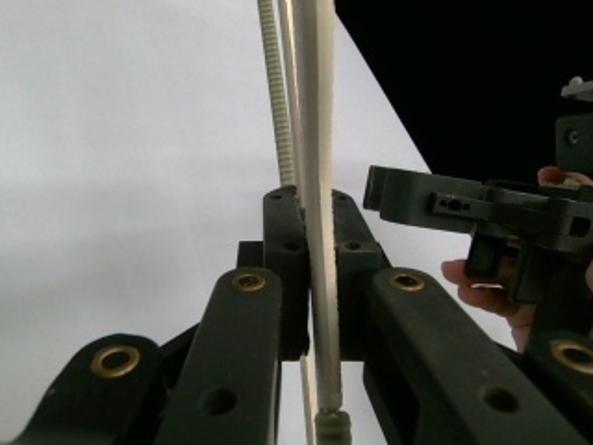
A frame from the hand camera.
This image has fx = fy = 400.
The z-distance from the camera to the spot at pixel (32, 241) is 0.146 m.
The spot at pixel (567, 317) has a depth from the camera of 0.204 m.
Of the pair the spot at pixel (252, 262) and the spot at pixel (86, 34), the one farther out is the spot at pixel (86, 34).
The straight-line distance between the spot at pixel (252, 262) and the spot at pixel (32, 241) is 0.103 m.
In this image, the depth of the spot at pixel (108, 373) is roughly 0.055 m.
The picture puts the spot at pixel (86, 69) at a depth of 0.201 m.
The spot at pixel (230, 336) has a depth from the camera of 0.062 m.
